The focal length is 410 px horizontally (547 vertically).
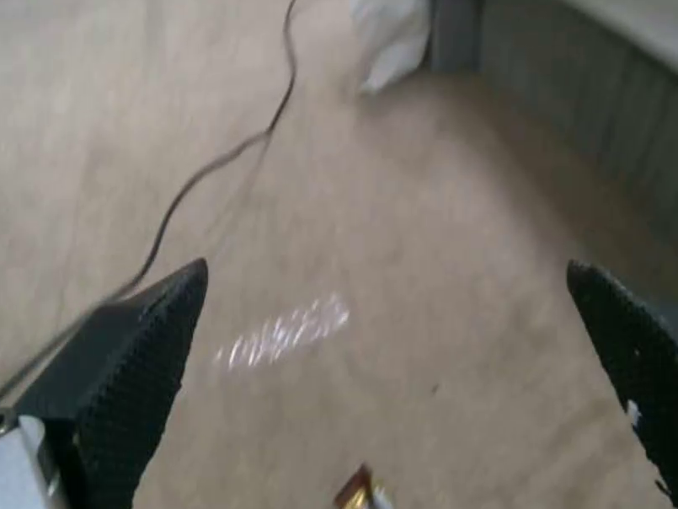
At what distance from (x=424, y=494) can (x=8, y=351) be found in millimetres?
518

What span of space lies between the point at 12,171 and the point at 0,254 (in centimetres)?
18.0

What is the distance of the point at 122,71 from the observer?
915mm

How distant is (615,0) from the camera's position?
419 millimetres

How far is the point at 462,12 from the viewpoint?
0.75 m

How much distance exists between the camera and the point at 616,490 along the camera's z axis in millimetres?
376

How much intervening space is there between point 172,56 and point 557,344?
2.907ft

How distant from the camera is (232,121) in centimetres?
76.7

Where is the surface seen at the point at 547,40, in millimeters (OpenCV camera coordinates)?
(333, -255, 647)

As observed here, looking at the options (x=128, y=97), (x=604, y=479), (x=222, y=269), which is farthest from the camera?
(x=128, y=97)

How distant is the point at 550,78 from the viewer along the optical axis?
66.5cm

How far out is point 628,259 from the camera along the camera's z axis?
0.52m

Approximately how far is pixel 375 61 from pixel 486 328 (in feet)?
1.47

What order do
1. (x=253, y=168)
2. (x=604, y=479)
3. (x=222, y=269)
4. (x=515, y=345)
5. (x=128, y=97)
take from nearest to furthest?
1. (x=604, y=479)
2. (x=515, y=345)
3. (x=222, y=269)
4. (x=253, y=168)
5. (x=128, y=97)

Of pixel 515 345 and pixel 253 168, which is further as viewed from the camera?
pixel 253 168

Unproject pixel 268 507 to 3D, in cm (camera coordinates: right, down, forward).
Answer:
(-6.9, 18.5, 39.8)

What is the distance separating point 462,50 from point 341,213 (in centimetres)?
38.9

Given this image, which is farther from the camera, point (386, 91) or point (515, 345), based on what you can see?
point (386, 91)

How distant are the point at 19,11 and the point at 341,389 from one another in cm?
124.1

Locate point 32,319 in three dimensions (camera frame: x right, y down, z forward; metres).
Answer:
(-0.401, 0.064, 0.543)

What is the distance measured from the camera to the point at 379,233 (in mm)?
583

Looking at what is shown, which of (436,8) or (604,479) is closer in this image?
(604,479)

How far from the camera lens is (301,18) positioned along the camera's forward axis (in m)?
0.99
